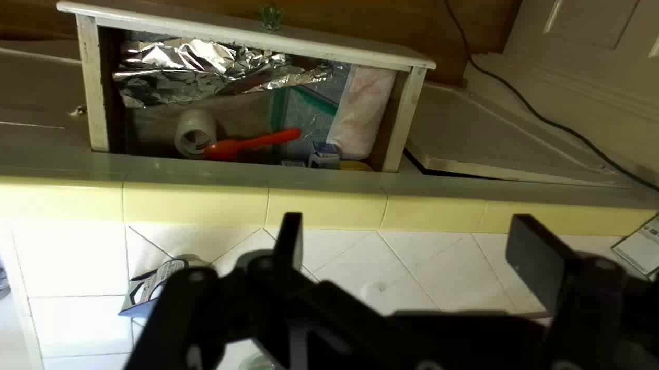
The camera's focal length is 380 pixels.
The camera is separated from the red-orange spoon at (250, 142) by 60 centimeters.
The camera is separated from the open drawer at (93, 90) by 47 centimeters.
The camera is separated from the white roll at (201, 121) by 55 centimeters.
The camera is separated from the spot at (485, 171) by 65 centimeters.
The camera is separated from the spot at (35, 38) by 108 centimeters.
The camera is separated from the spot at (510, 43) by 134 centimeters.
